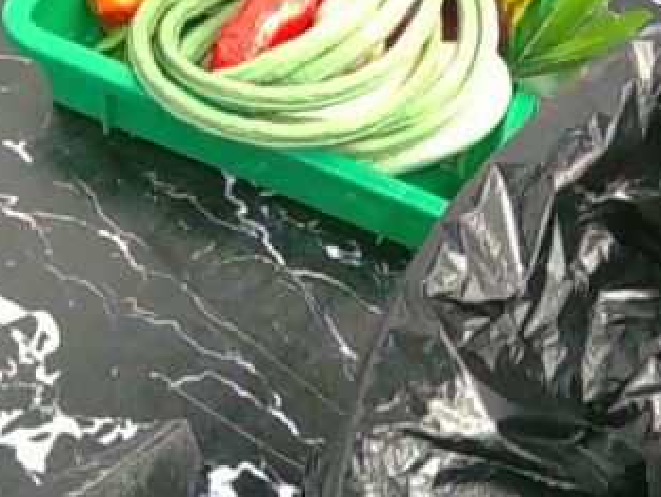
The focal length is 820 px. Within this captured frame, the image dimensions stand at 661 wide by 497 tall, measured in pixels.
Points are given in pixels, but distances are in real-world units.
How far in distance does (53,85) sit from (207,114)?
109mm

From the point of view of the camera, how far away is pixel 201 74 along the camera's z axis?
0.388 metres

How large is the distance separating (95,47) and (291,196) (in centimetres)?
12.0

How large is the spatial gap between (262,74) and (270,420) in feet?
0.527

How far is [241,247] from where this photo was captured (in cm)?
43.5

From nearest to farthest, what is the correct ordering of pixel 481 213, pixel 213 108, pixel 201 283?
pixel 481 213 < pixel 213 108 < pixel 201 283

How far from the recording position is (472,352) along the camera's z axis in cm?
16.1

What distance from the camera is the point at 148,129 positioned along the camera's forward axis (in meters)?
0.436

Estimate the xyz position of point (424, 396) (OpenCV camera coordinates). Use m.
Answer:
(0.018, 0.029, 0.158)

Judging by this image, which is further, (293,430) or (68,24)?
(68,24)

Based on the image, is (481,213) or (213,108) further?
(213,108)

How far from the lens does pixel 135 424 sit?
383mm

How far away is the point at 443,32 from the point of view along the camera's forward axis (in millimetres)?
430

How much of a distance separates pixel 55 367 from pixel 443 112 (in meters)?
0.217

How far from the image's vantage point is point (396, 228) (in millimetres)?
429

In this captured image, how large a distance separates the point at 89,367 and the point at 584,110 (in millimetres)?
286

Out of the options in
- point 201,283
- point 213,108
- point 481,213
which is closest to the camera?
point 481,213

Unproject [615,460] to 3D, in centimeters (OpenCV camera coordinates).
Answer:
(5.7, 4.2, 15.6)

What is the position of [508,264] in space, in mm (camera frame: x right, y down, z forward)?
(36, 3, 165)

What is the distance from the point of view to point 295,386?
40.7cm

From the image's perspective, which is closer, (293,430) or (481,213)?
(481,213)

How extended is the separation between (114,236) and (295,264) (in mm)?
90

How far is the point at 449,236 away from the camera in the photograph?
6.67 inches
